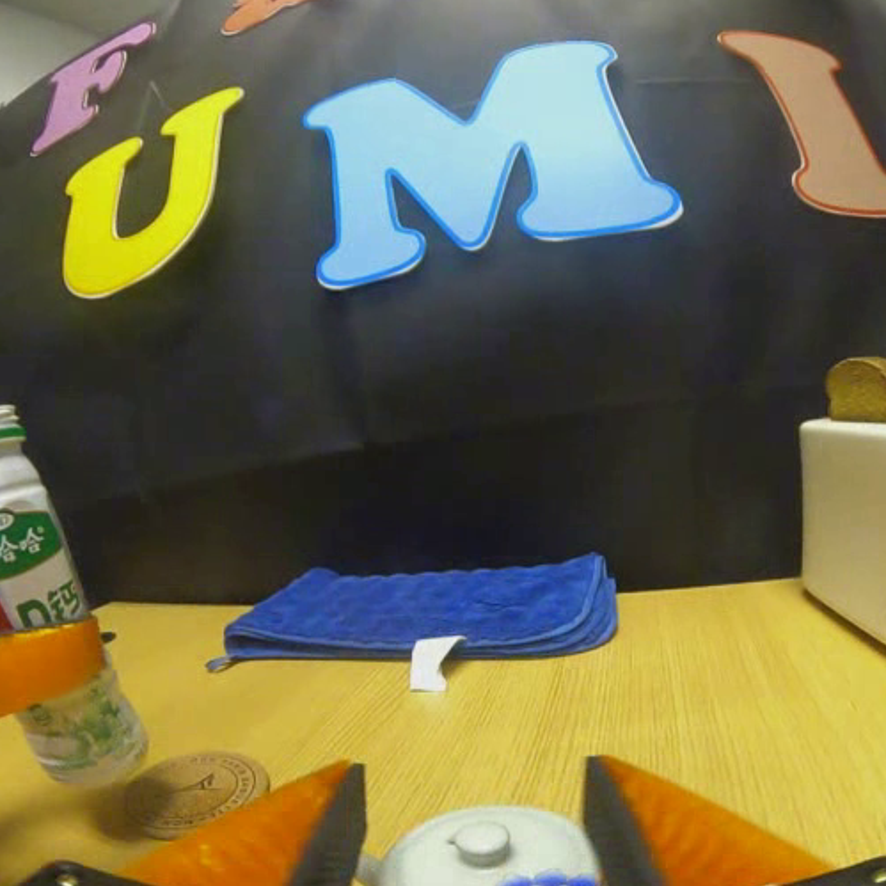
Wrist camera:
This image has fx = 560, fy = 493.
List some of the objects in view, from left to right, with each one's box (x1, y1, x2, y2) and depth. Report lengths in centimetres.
1. yellow letter U: [62, 87, 243, 298], 54.0 cm
2. blue towel: [211, 554, 616, 668], 42.3 cm
3. blue letter M: [304, 41, 682, 289], 41.4 cm

